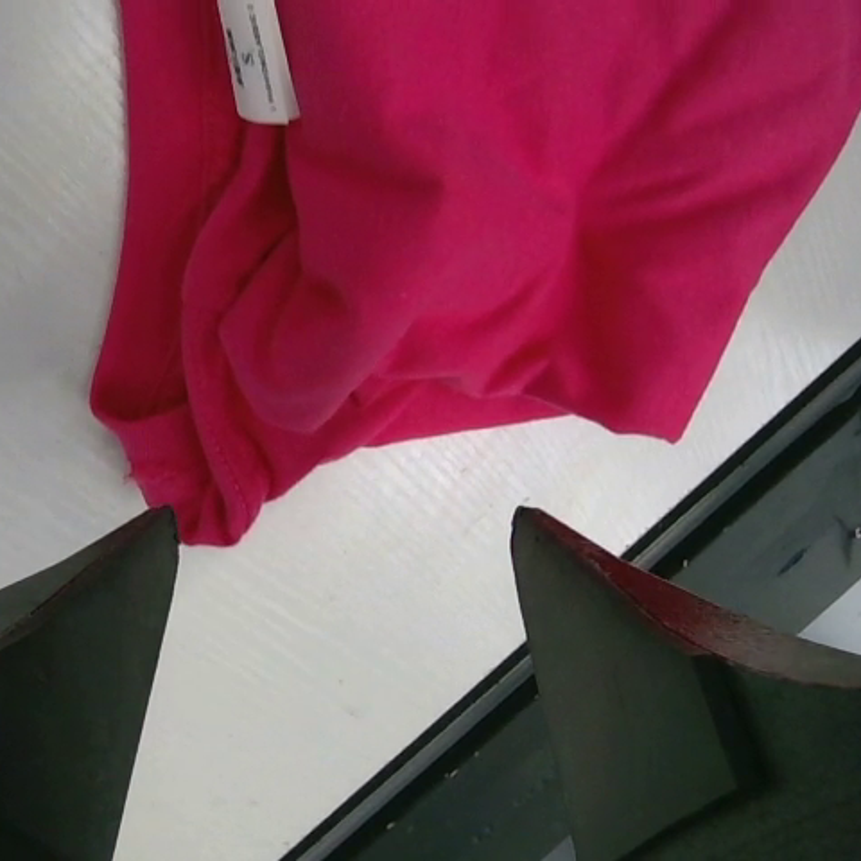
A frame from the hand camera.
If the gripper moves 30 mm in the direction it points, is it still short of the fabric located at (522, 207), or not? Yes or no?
yes
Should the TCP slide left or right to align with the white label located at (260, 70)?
That's left.
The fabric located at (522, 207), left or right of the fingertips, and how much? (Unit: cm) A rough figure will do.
Maybe 4 cm to the right.
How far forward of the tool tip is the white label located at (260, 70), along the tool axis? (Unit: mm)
Approx. 66 mm.
